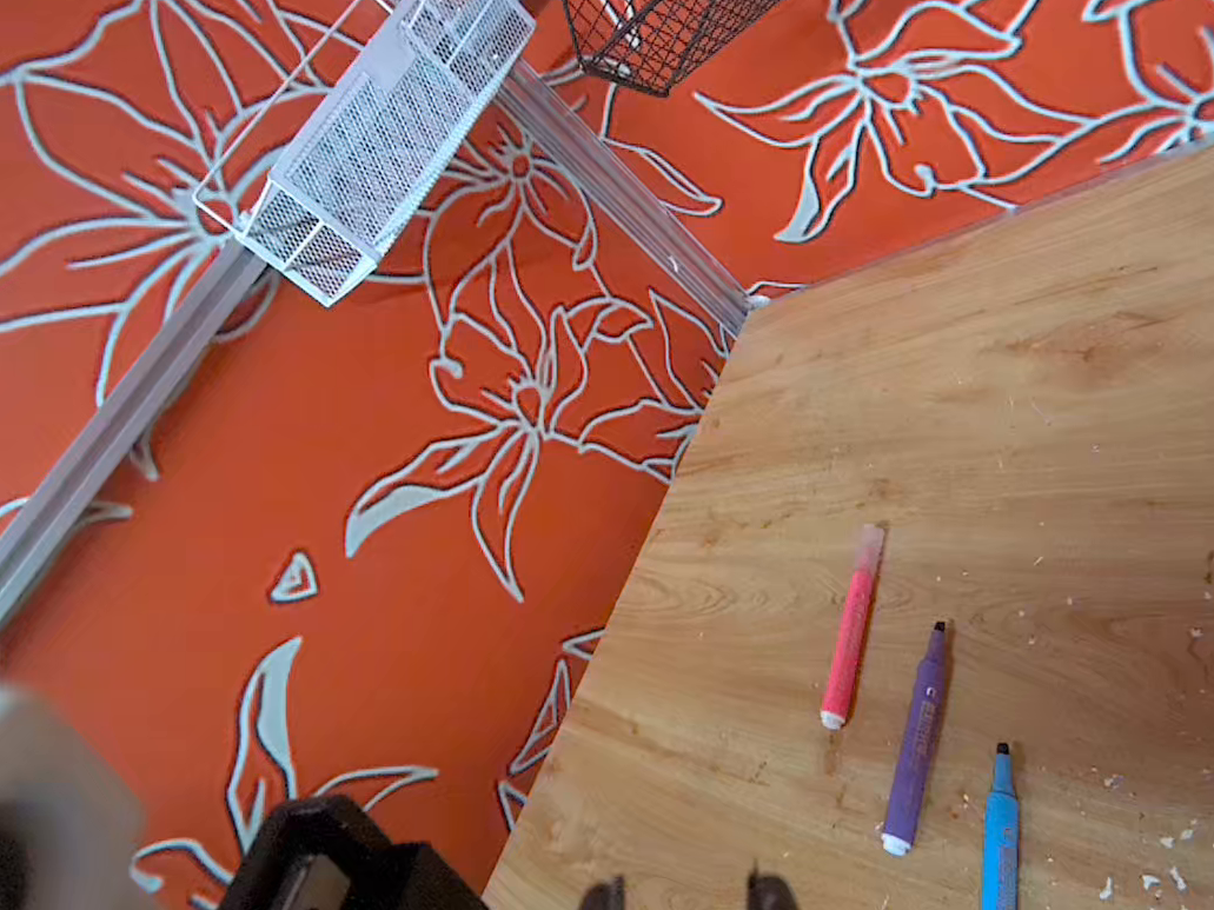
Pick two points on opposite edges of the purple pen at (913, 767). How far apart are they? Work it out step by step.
Actual size ~ 12.4 cm
Endpoints: (895, 855), (943, 622)
Size in pixels = sqrt((943 - 895)**2 + (855 - 622)**2) = 238 px
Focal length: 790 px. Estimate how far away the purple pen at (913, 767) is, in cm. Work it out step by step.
Distance from the camera = focal length * actual size / size in pixels = 790 * 12.4 / 238 = 41.2 cm
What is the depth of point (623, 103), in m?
0.780
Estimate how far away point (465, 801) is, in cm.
72.6
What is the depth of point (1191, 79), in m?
0.534
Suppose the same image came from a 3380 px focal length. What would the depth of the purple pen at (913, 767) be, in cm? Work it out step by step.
Distance from the camera = focal length * actual size / size in pixels = 3380 * 12.4 / 238 = 176.1 cm
